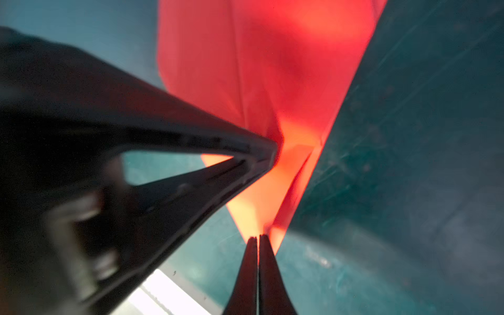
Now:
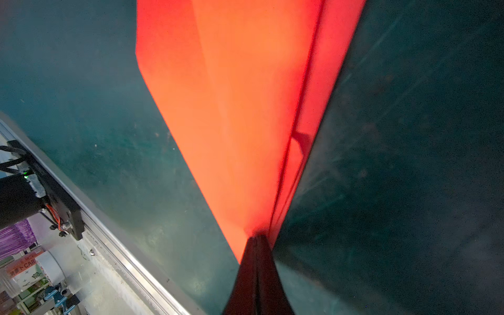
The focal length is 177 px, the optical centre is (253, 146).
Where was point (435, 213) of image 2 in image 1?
[423, 198]
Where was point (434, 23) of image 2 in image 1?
[427, 47]
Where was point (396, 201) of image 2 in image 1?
[393, 189]
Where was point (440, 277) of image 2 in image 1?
[426, 249]
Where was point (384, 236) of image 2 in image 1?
[382, 218]
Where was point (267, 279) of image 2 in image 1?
on the gripper
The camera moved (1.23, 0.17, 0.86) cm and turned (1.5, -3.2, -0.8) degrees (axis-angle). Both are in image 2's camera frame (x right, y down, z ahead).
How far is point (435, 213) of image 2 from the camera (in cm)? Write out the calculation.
In image 1: (423, 198)
Lens distortion: small
With the camera's turn undone = (423, 198) rotated by (-1.5, 3.2, 0.8) degrees = (444, 209)
Parallax in x = 444 - 435 = 9 px, too small to triangulate
Depth by eye: about 5.3 cm
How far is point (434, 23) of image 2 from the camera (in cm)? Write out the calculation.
In image 1: (427, 47)
Lens distortion: small, but non-square pixels can throw off triangulation
Depth by eye: about 4.2 cm
